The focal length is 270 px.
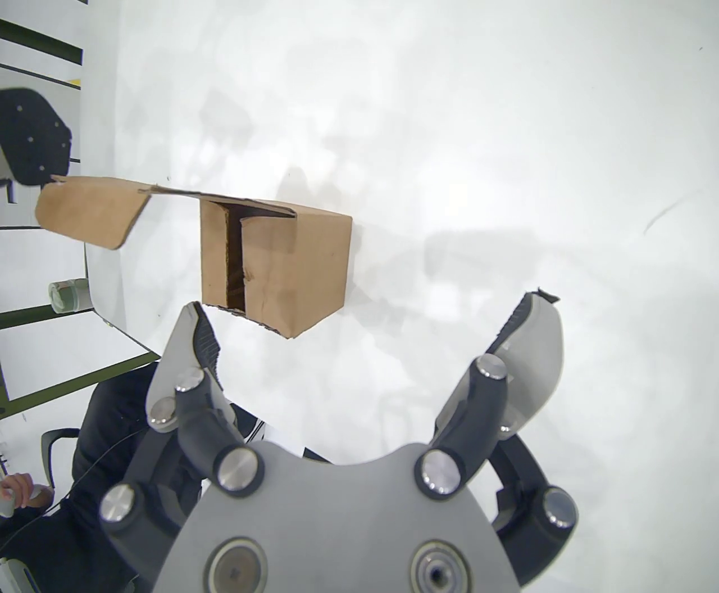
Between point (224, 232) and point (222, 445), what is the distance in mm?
145

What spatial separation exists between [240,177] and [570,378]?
12.81 inches

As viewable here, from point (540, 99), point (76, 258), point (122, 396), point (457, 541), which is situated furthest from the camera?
point (76, 258)

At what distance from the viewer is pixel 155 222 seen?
0.334 m

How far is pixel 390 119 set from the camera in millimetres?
193

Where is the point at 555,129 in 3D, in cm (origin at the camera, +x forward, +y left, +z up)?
(15.2, -13.2, 9.8)

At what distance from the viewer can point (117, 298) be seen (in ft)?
1.374

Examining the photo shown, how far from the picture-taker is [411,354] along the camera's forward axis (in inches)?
8.90

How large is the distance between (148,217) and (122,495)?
367mm

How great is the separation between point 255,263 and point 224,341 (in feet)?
0.633

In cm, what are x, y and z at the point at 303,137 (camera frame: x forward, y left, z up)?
(22.5, 3.4, 12.8)

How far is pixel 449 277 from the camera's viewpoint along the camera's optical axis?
0.200m

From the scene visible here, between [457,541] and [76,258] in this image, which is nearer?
[457,541]

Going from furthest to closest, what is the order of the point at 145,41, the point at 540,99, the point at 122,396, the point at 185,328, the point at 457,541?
1. the point at 122,396
2. the point at 145,41
3. the point at 540,99
4. the point at 185,328
5. the point at 457,541

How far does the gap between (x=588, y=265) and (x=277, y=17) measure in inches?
11.98

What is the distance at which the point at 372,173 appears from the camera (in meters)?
0.207

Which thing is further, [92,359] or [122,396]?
[92,359]

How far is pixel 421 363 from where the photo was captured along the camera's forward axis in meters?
0.224

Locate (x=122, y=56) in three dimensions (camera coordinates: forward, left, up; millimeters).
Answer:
(302, 269, 285)

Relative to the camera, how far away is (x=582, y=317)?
167 millimetres

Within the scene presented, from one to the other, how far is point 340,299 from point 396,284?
0.050 meters

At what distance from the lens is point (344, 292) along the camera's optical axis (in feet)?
0.788

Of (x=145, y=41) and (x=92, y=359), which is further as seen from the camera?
(x=92, y=359)
